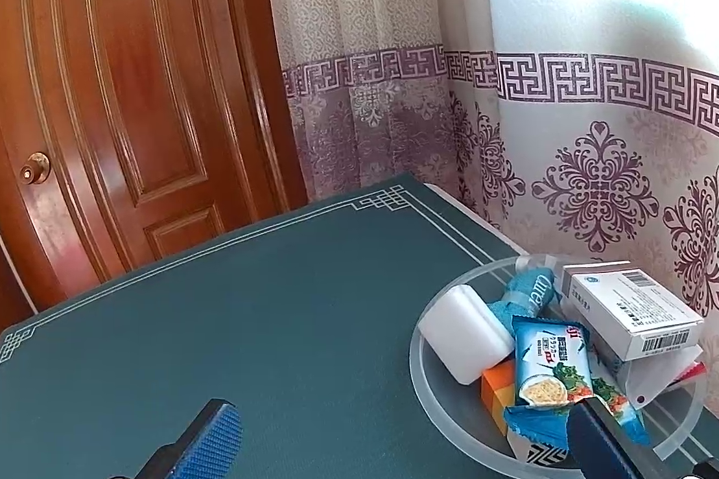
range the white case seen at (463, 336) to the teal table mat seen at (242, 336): 22cm
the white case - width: 5cm
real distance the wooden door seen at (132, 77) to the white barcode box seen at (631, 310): 95cm
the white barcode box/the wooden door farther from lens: The wooden door
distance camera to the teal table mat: 37cm
